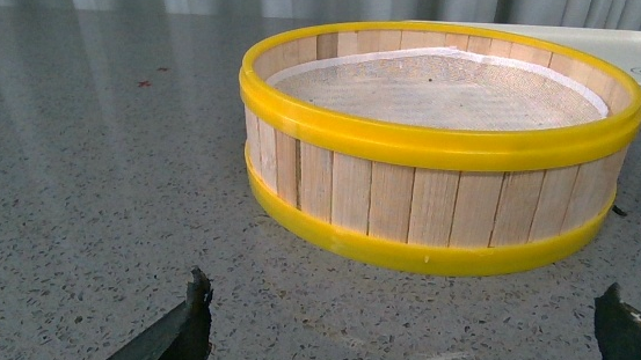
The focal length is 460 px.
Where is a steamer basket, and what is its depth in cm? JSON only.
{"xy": [388, 195], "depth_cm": 18.7}
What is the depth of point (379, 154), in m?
0.18
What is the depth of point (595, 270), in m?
0.21
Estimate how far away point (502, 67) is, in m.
0.35
